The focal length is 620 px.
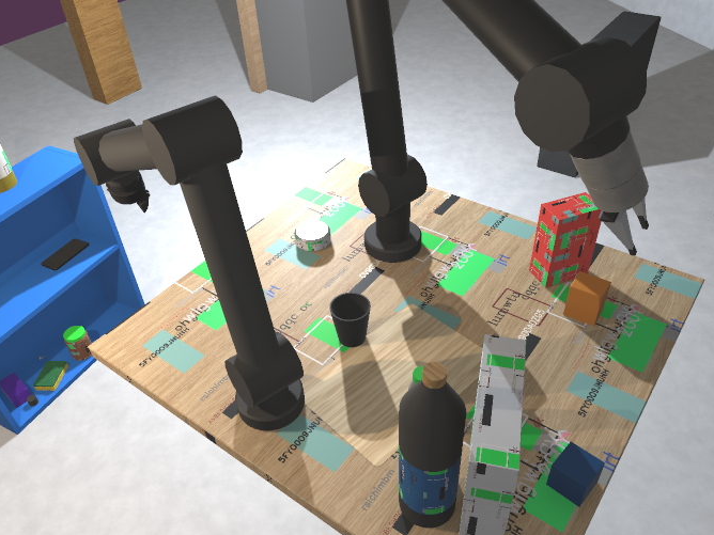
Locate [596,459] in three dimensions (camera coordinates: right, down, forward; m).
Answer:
(0.364, 0.292, 0.950)

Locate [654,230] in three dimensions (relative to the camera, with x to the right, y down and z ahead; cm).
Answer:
(118.8, -14.9, 250.6)

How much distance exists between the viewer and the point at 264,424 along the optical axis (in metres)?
1.061

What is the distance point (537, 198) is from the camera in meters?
2.712

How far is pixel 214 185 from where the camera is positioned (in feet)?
2.772

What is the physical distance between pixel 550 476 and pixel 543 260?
0.488m

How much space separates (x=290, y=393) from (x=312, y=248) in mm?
440

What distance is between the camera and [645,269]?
1.357 meters

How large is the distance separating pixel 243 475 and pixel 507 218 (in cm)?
101.2

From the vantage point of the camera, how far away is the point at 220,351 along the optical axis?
1.225 metres

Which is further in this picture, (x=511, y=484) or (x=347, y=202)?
(x=347, y=202)

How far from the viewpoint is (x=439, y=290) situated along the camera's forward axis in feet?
4.373

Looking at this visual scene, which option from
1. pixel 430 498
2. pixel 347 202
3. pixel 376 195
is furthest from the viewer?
pixel 347 202

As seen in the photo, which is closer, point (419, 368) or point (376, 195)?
point (419, 368)

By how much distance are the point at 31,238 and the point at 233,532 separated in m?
1.112

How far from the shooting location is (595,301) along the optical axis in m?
1.198

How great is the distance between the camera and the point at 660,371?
1.145 metres
